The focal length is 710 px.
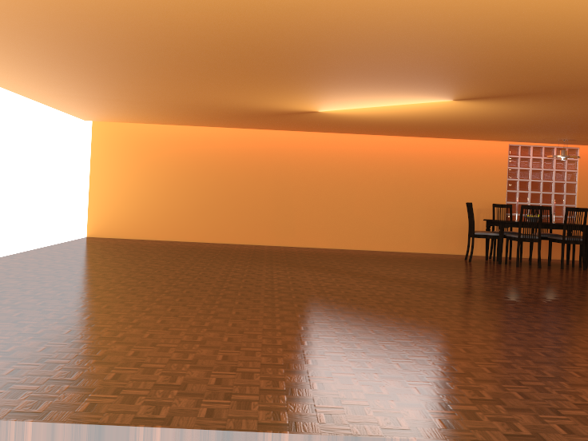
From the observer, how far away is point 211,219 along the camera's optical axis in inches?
421

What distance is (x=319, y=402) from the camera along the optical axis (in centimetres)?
273

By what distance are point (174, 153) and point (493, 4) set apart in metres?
7.84

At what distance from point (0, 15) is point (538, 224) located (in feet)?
24.5

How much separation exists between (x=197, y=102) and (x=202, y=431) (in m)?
5.52

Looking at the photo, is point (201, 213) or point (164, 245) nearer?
point (164, 245)

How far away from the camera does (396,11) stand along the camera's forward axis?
11.4ft

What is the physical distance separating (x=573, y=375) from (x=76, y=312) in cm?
280

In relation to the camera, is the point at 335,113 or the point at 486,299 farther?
the point at 335,113

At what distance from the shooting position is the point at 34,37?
4486 millimetres

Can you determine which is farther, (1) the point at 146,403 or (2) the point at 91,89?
(2) the point at 91,89

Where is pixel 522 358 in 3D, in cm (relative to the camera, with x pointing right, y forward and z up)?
(117, 371, -71)

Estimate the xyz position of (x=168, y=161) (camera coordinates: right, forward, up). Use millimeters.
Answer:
(-1891, 10641, 889)

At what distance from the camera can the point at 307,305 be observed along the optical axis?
5088 millimetres

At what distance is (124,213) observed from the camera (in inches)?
419

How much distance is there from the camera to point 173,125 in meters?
10.6

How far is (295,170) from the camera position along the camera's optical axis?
1071cm

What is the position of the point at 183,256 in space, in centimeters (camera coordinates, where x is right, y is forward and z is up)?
(-131, 837, -42)

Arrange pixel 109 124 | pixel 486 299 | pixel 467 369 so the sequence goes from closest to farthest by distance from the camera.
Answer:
pixel 467 369 → pixel 486 299 → pixel 109 124

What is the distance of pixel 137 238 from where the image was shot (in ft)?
35.0

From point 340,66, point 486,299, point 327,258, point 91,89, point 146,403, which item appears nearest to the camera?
point 146,403

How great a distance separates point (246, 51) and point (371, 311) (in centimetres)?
197

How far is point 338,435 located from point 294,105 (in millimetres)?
5290
